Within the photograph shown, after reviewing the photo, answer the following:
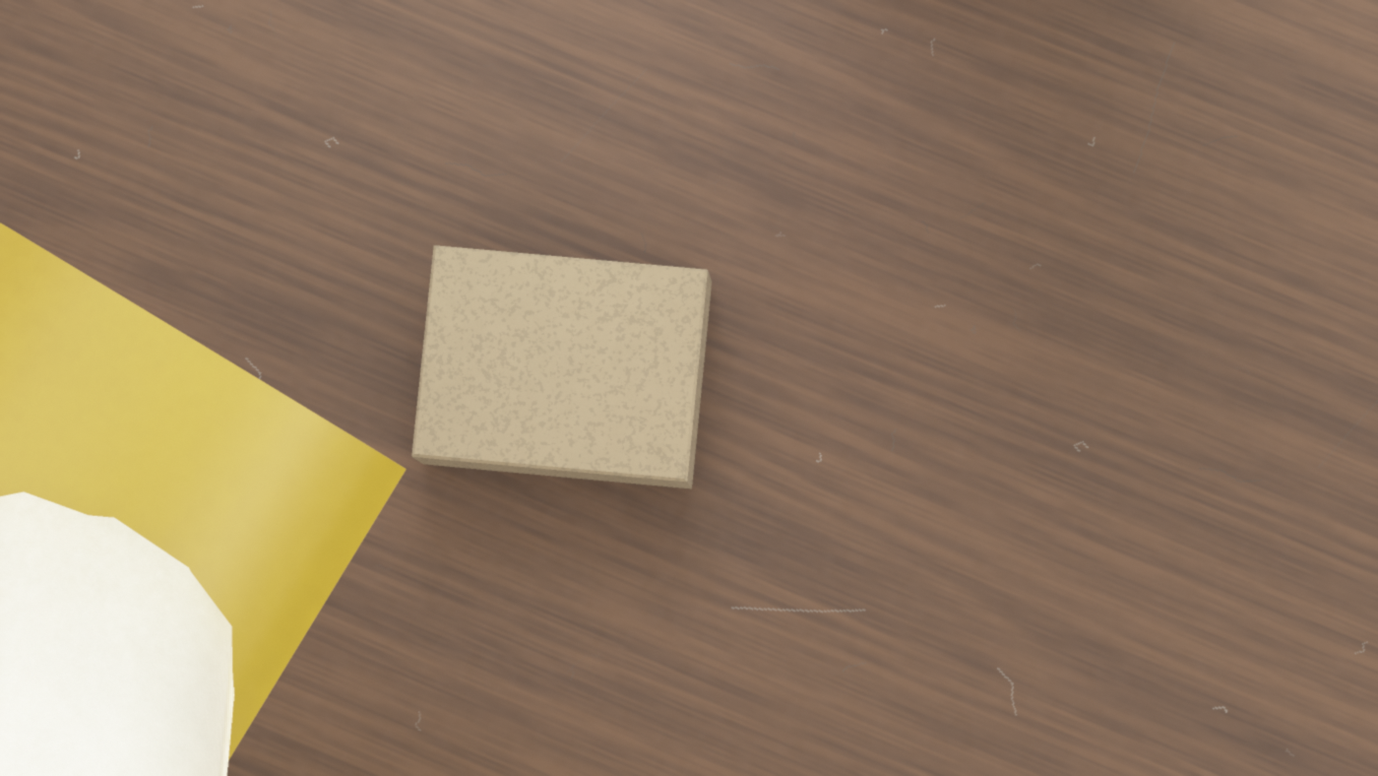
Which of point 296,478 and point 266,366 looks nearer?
point 296,478

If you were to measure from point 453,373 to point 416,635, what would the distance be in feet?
0.253

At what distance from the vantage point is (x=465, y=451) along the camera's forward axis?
977mm

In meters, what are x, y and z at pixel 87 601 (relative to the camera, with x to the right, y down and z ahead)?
(-0.115, 0.041, 0.675)

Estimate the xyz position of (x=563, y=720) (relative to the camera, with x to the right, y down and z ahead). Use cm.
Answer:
(-3.5, 9.3, 99.4)

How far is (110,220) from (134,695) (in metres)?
0.377

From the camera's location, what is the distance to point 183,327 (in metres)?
1.012

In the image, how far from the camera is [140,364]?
70.3cm

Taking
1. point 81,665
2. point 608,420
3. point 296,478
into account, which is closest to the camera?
point 81,665

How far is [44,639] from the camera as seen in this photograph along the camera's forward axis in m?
0.660

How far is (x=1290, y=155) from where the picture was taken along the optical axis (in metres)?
1.001

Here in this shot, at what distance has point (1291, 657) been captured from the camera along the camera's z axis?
986 millimetres

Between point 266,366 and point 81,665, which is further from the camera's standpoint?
point 266,366

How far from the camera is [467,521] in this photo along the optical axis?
100.2 centimetres

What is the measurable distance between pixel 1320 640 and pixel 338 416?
28.3 cm

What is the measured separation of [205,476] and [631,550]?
30.4cm

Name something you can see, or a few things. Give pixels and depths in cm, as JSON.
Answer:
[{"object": "box", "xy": [562, 366], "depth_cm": 97.8}]

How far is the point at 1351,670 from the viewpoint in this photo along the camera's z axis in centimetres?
98.5
